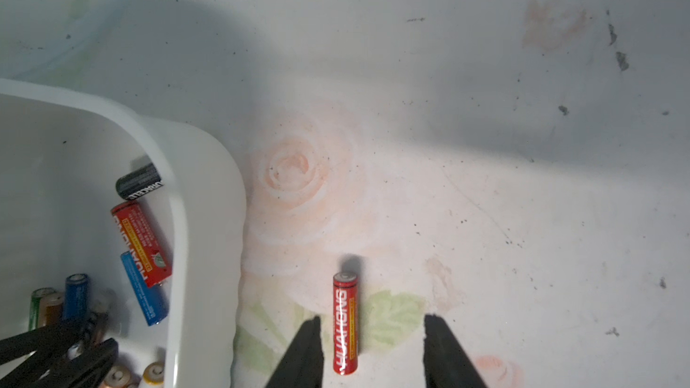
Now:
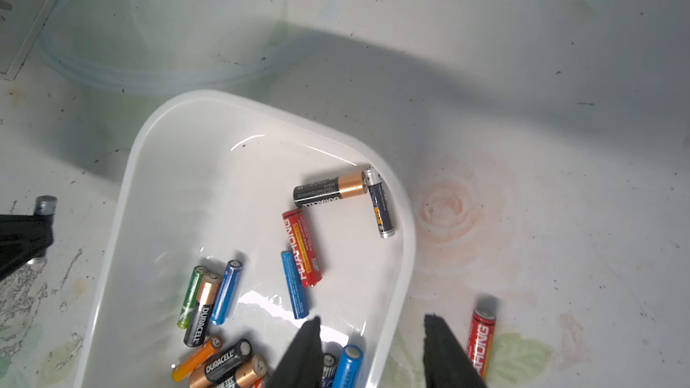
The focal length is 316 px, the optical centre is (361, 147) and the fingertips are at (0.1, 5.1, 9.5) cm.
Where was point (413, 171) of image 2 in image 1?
[249, 134]
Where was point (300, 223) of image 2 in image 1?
[131, 217]
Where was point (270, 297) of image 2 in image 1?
[120, 306]
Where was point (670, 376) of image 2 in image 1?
[544, 303]
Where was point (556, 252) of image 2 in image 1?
[412, 193]
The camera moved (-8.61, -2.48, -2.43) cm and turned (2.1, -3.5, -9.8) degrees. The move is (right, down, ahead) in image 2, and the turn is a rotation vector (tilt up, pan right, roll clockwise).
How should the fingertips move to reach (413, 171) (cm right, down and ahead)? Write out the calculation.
Match in image 1: (249, 134)
Lens distortion: small
Without the rotation = (249, 134) rotated by (-2.1, 3.5, 9.8) degrees = (273, 129)
Shift in x = 273 − 413 = -140 px
Pixels from centre = 273 − 361 = -88 px
Depth = (focal length × move right − pixels from centre × move ahead) ÷ shift = (316 × (-8.61) − (-88) × (-2.43)) ÷ (-140) = (-2720.76 − 213.84) ÷ (-140) = -2934.6 ÷ (-140) = 21.0 cm
Right of the camera = (x − centre x) × depth ÷ focal length = (413 − 361) × 21.0 ÷ 316 = 3.5 cm
Down from the camera = (y − centre y) × depth ÷ focal length = (171 − 147) × 21.0 ÷ 316 = 1.6 cm
From the fingertips = (right, down, depth) − fingertips = (3.5, 1.6, 21.0) − (0.1, 5.1, 9.5) = (3.4, -3.5, 11.5) cm
Between the fingers? no
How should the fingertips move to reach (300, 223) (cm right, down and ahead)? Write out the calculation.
Match in image 1: (131, 217)
Lens distortion: small
Without the rotation = (131, 217) rotated by (-2.1, 3.5, 9.8) degrees = (149, 189)
Shift in x = 149 − 300 = -151 px
Pixels from centre = 149 − 361 = -212 px
Depth = (focal length × move right − pixels from centre × move ahead) ÷ shift = (316 × (-8.61) − (-212) × (-2.43)) ÷ (-151) = (-2720.76 − 515.16) ÷ (-151) = -3235.92 ÷ (-151) = 21.4 cm
Right of the camera ≈ -4.2 cm
Down from the camera ≈ 4.8 cm
From the fingertips = (right, down, depth) − fingertips = (-4.2, 4.8, 21.4) − (0.1, 5.1, 9.5) = (-4.3, -0.3, 11.9) cm
Between the fingers? no
